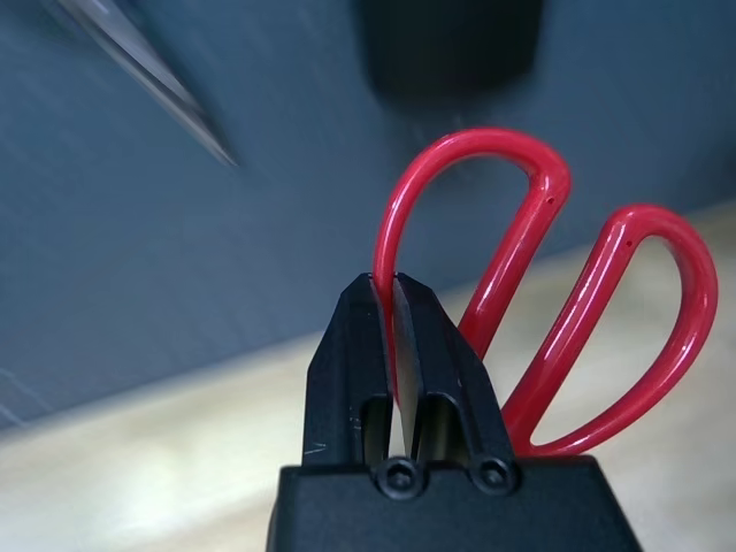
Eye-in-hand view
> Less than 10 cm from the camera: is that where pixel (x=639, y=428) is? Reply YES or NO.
NO
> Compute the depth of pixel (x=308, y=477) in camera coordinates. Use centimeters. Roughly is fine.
~6 cm
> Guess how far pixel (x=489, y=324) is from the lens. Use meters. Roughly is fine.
~0.11 m
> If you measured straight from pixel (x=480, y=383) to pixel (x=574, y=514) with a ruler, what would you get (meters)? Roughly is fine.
~0.03 m
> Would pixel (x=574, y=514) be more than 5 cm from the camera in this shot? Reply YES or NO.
YES
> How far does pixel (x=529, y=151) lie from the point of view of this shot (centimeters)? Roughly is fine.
~11 cm
